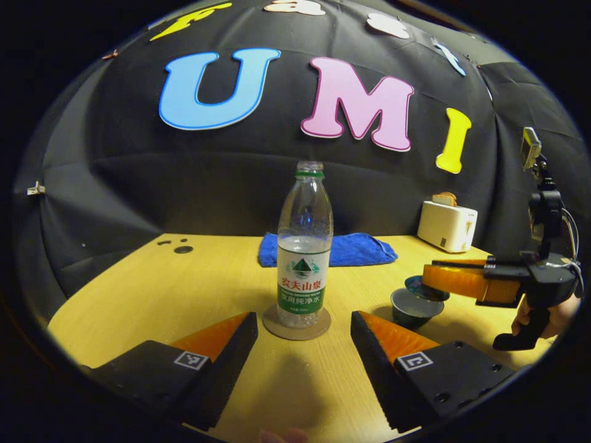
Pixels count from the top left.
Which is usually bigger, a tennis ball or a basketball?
A basketball.
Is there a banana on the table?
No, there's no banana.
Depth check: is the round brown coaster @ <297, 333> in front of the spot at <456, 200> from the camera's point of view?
Yes
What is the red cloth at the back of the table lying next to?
The cloth is blue, and it's behind the bottle.
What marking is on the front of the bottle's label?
It has a dark green mountain-like triangle with red and green Chinese writing below it.
